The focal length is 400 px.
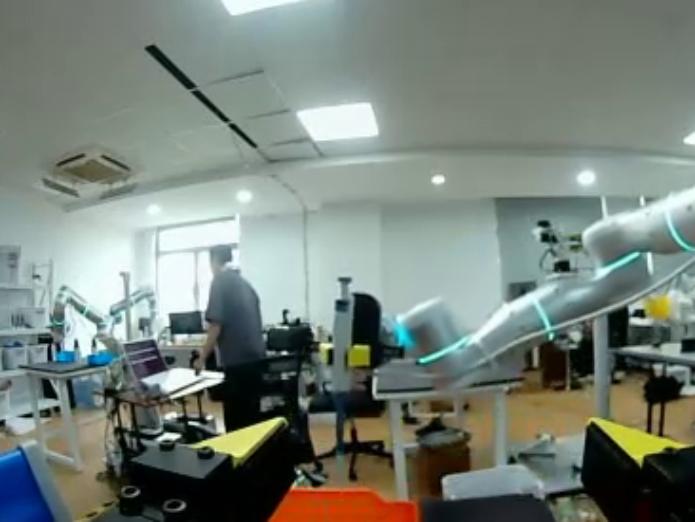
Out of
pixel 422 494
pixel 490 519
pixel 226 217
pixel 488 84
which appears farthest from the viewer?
pixel 226 217

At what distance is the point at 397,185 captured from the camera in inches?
184.12

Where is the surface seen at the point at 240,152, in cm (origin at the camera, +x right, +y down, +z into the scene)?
(-108.2, -104.6, 377.4)

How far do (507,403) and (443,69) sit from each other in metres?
3.321

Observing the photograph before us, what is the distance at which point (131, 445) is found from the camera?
221.1 cm

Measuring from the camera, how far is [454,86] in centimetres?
264.4

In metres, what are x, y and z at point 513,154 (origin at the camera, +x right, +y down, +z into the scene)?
(1.617, -1.086, 3.681)

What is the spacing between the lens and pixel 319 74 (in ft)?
8.211

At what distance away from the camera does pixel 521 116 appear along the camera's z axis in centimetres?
304.5

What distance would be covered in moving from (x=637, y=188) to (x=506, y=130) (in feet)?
9.325

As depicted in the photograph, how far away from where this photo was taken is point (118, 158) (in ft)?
11.306

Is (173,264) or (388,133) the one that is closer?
(388,133)

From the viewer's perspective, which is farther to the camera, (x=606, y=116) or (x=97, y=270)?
(x=97, y=270)

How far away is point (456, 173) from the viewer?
4267 millimetres

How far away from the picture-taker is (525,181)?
4.482m

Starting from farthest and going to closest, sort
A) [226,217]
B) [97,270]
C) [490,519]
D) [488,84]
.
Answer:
[226,217] > [97,270] > [488,84] > [490,519]

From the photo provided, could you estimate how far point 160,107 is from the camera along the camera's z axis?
2662 millimetres

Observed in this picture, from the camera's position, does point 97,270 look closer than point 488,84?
No

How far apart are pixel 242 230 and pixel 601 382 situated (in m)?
4.932

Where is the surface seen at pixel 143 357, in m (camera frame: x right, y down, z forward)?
(-1.217, 0.532, 2.096)

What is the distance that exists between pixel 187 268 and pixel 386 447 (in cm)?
432.1

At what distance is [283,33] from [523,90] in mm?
1771

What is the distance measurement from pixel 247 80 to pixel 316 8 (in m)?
0.837
